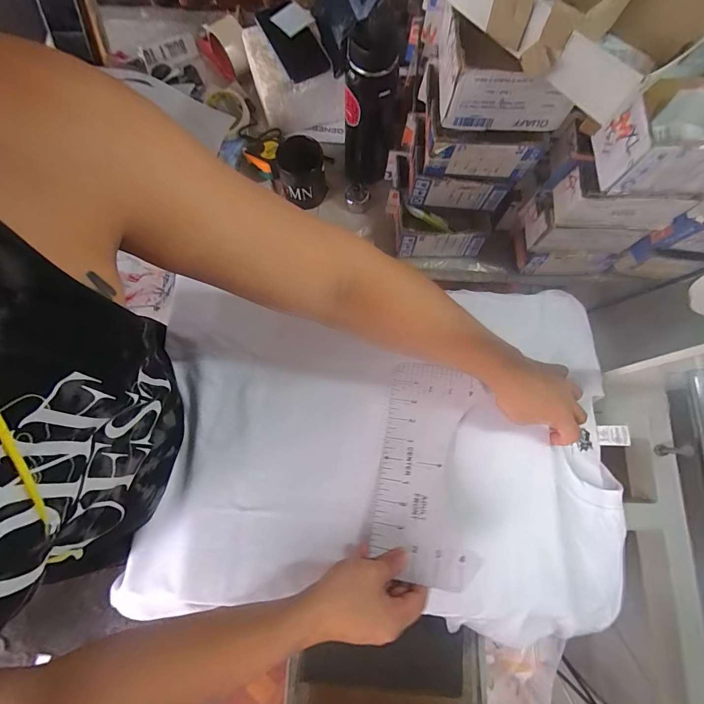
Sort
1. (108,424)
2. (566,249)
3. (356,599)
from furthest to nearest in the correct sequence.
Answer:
(566,249) > (356,599) > (108,424)

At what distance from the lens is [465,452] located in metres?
0.47

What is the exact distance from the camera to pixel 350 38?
511 millimetres

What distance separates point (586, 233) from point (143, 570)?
0.78 m

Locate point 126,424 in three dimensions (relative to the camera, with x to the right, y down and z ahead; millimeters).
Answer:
(-205, 66, 335)

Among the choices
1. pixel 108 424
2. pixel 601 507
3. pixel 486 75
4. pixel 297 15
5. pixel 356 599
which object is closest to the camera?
pixel 108 424

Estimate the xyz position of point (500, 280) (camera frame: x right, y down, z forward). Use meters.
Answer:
(0.295, -0.142, 0.732)

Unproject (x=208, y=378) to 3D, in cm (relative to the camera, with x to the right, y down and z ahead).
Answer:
(-19.6, 3.7, 50.4)

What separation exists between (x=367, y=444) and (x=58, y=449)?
1.078 ft

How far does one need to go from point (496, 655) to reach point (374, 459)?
2.963 ft

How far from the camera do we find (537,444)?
0.49 metres

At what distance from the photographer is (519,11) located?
37.0 centimetres

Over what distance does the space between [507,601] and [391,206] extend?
646 millimetres

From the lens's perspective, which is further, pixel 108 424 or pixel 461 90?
pixel 461 90

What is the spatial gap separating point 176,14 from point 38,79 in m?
0.95

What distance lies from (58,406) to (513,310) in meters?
0.54

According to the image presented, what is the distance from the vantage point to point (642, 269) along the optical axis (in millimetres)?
661

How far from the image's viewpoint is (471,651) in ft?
1.70

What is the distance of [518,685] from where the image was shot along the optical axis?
0.95m

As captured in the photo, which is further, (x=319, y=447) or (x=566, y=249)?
(x=566, y=249)

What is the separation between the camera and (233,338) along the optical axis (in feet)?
1.71

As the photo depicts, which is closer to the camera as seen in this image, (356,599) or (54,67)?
(54,67)

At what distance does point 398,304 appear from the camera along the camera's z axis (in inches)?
13.35
